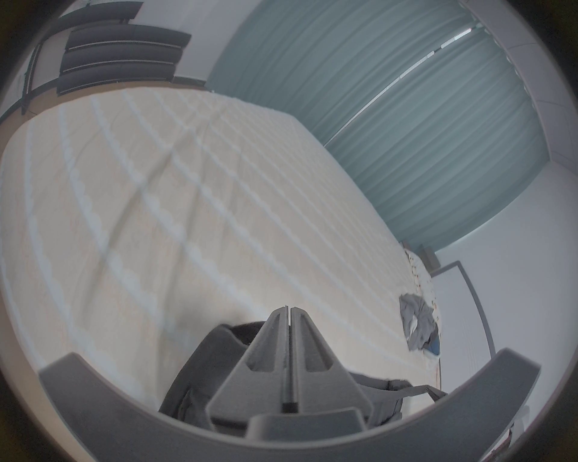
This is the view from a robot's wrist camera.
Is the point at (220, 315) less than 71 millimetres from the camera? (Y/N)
N

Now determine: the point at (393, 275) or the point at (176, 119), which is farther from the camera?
the point at (393, 275)

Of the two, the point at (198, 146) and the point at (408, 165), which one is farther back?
the point at (408, 165)

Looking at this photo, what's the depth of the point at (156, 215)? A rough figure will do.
roughly 157 millimetres

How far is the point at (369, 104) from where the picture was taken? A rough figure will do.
roughly 1005 millimetres

